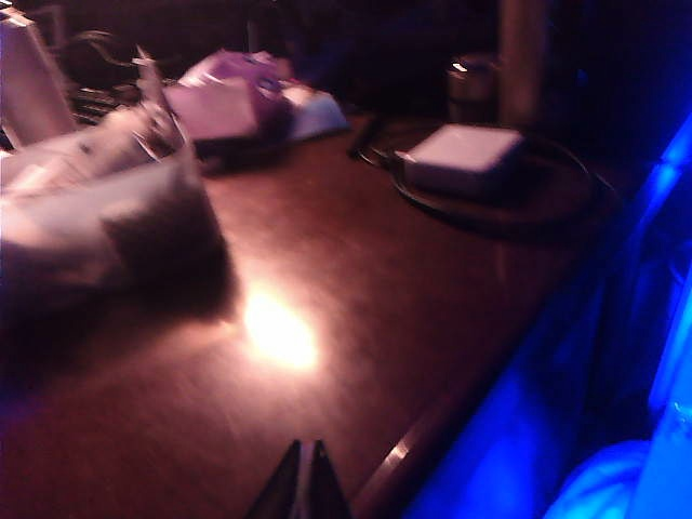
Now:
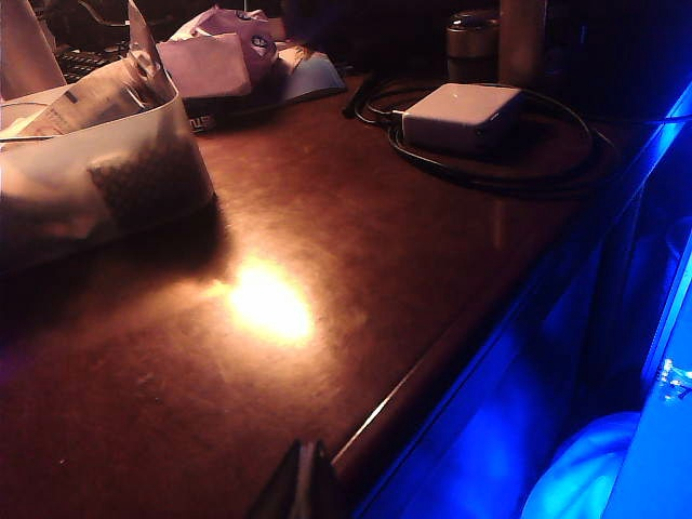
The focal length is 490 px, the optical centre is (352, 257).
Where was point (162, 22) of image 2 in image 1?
[171, 61]
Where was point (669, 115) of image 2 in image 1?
[664, 156]
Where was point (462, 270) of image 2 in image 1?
[466, 318]
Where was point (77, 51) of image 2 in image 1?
[86, 89]
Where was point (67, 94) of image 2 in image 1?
[79, 144]
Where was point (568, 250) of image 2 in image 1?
[571, 295]
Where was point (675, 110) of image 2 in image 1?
[669, 152]
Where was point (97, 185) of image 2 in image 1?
[109, 233]
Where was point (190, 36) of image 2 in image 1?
[199, 81]
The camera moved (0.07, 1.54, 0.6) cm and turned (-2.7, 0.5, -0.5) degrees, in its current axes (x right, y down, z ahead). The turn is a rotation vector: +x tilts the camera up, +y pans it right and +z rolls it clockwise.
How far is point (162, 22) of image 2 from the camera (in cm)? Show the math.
Same point in image 1: (171, 61)
Lens distortion: small
Corrected for the turn = (171, 61) rotated by (2.7, -0.5, 0.5) degrees = (164, 31)
Parallax in y = 31 − 22 = 9 px, too small to triangulate
Estimated depth ≈ 86.6 cm
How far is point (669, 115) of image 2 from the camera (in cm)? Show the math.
Same point in image 1: (664, 156)
Lens distortion: small
Corrected for the turn = (664, 156) rotated by (2.7, -0.5, 0.5) degrees = (662, 135)
Parallax in y = 135 − 115 = 20 px
Pixels from centre = 135 − 257 = -122 px
Depth = (focal length × move down − pixels from centre × move ahead) / parallax = (490 × 1.54 − (-122) × 0.6) / 20 = (754.6 − (-73.2)) / 20 = 827.8 / 20 = 41.4 cm
